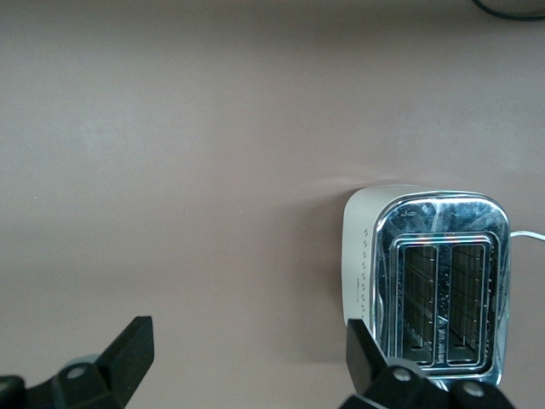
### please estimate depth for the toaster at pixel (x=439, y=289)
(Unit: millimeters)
358

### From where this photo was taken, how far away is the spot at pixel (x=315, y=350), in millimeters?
556

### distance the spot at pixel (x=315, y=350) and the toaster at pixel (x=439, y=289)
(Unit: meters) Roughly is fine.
0.27

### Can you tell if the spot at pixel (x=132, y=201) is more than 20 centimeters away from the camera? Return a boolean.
true

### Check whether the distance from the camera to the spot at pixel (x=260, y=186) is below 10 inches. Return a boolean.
false

